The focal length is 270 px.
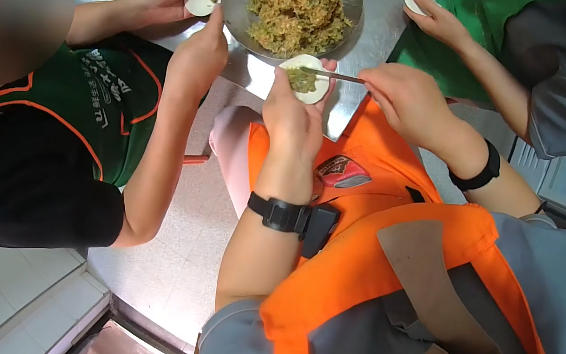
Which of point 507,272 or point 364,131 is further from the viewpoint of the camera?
point 364,131

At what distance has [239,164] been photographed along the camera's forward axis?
539 millimetres

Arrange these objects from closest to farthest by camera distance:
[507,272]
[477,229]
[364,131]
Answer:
1. [507,272]
2. [477,229]
3. [364,131]

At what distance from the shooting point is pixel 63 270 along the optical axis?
107.5cm

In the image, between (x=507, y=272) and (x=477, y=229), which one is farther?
(x=477, y=229)

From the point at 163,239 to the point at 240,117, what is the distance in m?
0.883

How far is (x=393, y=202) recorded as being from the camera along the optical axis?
1.264ft

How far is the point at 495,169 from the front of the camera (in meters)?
0.251

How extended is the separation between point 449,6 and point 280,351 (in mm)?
652

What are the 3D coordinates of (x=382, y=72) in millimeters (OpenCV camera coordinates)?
(113, -119, 273)

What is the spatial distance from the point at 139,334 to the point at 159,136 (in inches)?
63.56

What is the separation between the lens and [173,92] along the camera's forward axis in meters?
0.314

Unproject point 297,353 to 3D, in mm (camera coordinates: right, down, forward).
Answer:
(12, 137, 176)

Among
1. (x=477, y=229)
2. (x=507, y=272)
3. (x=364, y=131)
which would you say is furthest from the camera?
(x=364, y=131)

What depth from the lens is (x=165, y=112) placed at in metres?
0.321

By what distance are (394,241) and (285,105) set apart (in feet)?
0.630

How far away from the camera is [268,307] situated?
0.229m

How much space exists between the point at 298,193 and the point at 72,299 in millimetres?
1502

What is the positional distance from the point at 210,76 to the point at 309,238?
9.64 inches

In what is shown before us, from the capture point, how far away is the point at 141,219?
0.354 m

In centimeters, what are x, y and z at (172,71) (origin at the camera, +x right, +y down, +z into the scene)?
(-14.3, -13.8, 31.0)

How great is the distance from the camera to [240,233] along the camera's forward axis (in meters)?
0.327
